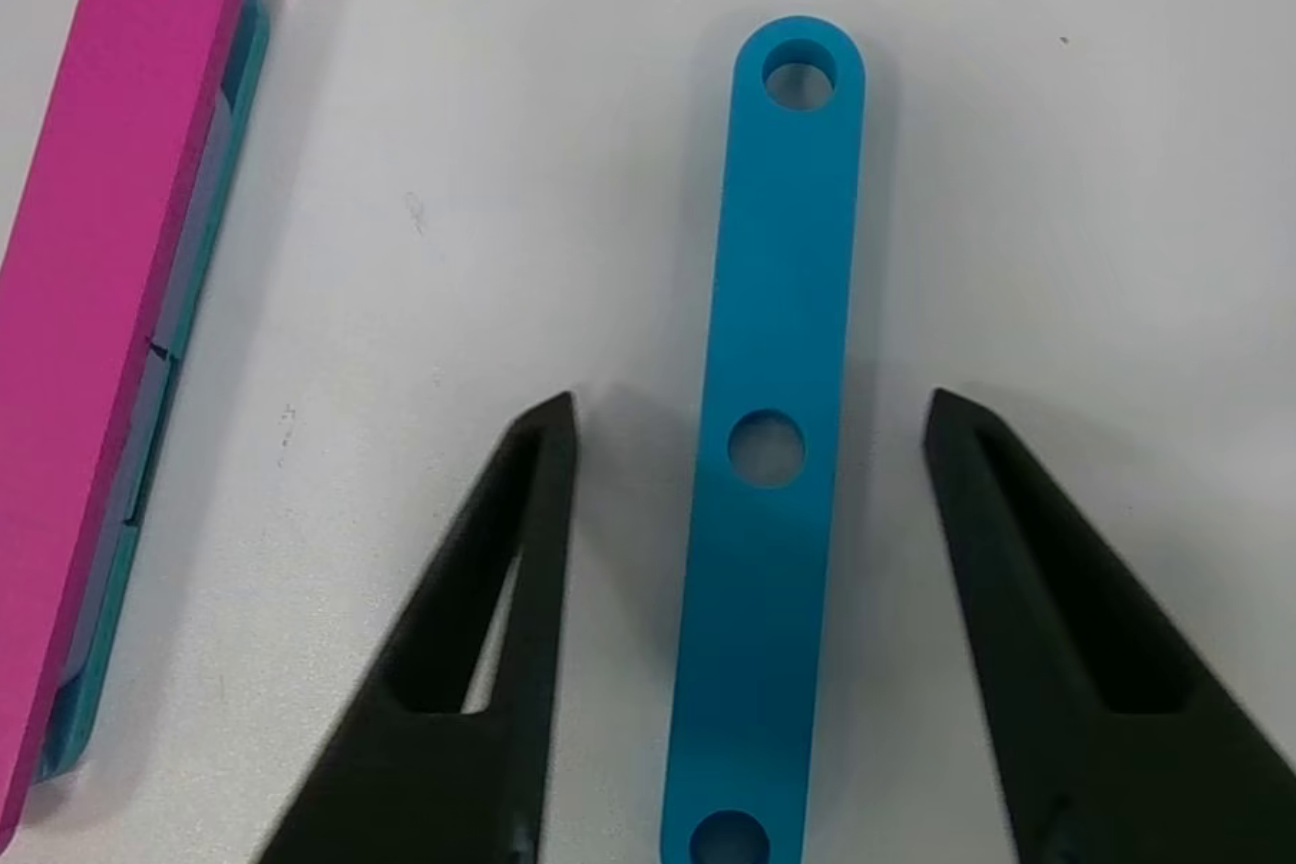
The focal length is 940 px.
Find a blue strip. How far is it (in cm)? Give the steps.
Location: (763, 490)
Edge pixels: (696, 463), (836, 475)
Span in pixels = √((836 − 696)² + (475 − 463)²) = 141 px
Actual span ≈ 1.7 cm
Distance from the camera = focal length × actual span ÷ span in pixels = 940 × 1.7 ÷ 141 = 11.3 cm
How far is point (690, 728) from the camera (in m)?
0.110
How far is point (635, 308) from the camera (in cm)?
12.4
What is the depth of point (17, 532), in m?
0.111
